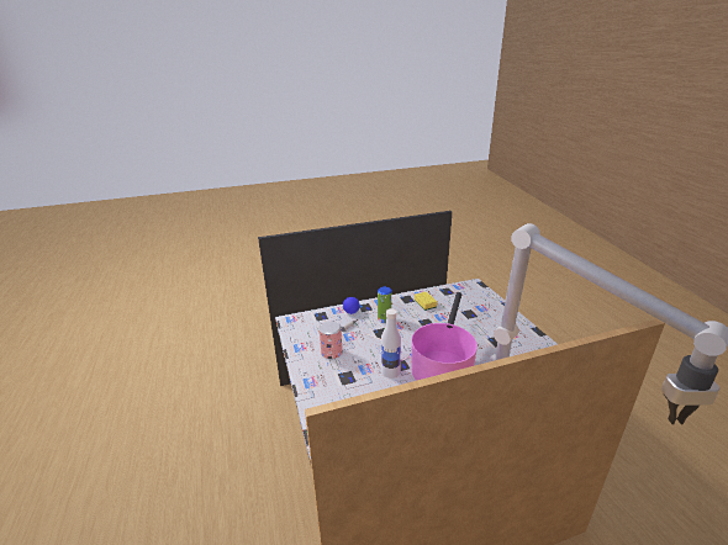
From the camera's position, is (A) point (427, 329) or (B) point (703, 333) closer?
(B) point (703, 333)

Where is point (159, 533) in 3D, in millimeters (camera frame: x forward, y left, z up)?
(1504, 740, -947)

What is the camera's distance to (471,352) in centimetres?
130.9

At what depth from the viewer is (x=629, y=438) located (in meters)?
1.824

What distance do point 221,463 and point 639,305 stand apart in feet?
5.416

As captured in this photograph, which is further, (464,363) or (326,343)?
(326,343)

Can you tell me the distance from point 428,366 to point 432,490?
12.60 inches

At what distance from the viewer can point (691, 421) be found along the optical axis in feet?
6.236

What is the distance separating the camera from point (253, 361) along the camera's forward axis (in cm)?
232.7

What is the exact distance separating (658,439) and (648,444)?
6.3 cm

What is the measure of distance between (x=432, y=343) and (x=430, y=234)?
0.765 meters

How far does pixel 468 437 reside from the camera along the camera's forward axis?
1.007 metres

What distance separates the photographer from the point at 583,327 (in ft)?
8.365

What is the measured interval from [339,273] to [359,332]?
50.1 centimetres

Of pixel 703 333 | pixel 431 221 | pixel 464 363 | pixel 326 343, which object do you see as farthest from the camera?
pixel 431 221

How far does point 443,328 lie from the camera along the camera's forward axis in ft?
4.486

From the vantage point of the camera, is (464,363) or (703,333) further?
(464,363)

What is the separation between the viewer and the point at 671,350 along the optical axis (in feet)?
7.670

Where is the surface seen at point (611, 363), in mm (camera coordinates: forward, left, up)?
(1060, -635, -233)

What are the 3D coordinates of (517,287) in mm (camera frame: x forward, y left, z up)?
(1164, -435, -44)

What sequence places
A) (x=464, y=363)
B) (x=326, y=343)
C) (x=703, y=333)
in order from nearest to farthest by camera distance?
1. (x=703, y=333)
2. (x=464, y=363)
3. (x=326, y=343)

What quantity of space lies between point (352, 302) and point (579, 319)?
5.772 ft

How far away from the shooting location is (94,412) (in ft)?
6.625
